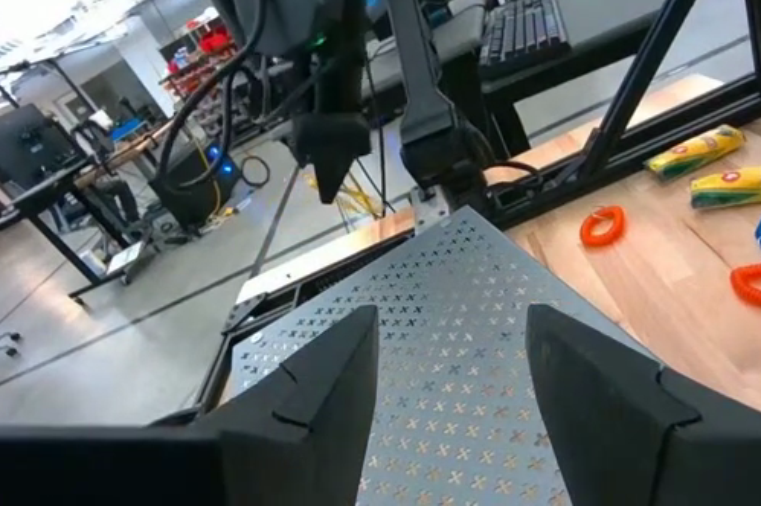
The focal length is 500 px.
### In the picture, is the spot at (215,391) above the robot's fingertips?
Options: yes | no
no

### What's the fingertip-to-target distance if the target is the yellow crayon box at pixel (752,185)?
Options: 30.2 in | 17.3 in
17.3 in

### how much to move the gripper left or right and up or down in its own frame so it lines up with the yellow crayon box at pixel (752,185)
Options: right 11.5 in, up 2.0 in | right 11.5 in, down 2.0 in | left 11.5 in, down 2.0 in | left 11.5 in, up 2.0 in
right 11.5 in, down 2.0 in

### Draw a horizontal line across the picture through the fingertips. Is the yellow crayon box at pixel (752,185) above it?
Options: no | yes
yes

